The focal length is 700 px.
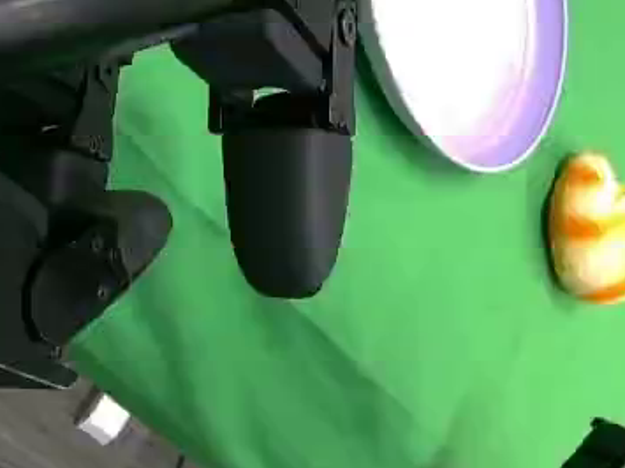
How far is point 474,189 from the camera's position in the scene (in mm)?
411

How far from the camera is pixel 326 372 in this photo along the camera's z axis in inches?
12.60

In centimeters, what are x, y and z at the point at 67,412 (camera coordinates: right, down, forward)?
(-41.0, 30.1, 115.0)

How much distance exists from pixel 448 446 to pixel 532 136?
0.18 metres

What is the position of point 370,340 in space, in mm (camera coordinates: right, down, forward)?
(28, 51, 343)

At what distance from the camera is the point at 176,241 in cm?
25.8

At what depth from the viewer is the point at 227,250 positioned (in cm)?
27.8

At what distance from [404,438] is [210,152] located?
187 mm

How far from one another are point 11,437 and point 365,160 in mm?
963

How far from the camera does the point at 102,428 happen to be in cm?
117.9

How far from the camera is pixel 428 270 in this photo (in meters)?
0.38

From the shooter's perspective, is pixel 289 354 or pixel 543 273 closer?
pixel 289 354

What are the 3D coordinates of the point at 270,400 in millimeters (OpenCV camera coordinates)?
(-18, 70, 295)

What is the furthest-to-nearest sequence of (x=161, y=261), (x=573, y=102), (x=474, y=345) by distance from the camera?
(x=573, y=102) > (x=474, y=345) > (x=161, y=261)

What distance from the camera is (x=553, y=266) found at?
1.586ft

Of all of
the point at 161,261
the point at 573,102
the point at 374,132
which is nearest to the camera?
the point at 161,261

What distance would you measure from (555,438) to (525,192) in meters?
0.17

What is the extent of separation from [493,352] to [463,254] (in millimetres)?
68

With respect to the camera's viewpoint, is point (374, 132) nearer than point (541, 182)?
Yes

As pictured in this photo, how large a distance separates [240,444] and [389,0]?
224 millimetres

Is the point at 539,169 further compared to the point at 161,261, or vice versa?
the point at 539,169

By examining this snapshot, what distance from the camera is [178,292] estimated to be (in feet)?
0.85

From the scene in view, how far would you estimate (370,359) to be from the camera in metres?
0.34
